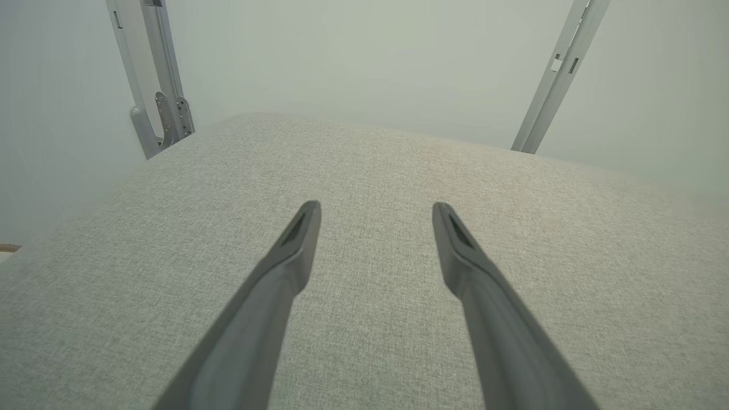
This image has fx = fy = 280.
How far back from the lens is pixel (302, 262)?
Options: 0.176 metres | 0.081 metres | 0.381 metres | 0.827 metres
0.081 metres
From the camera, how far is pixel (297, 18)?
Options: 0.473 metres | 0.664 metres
0.664 metres
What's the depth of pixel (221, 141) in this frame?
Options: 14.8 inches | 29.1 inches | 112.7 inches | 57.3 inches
14.8 inches
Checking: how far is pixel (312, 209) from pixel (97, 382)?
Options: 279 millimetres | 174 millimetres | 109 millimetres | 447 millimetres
174 millimetres
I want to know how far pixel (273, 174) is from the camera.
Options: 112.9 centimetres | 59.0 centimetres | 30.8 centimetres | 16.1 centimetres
30.8 centimetres
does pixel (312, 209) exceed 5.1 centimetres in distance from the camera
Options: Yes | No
Yes
